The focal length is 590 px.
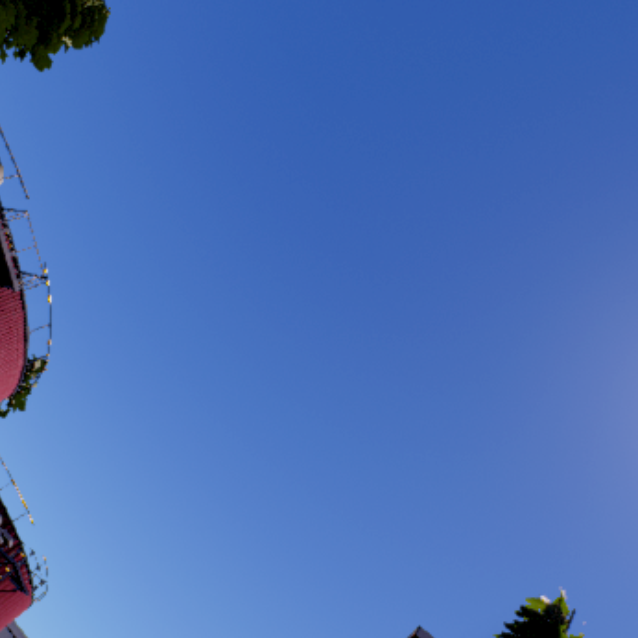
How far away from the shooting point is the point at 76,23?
59.9 ft

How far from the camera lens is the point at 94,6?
1933cm

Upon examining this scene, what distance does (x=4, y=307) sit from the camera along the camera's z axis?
67.7ft

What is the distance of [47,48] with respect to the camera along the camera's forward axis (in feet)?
59.1

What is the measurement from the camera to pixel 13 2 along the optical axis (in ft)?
53.5

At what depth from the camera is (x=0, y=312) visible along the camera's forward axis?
2060 centimetres
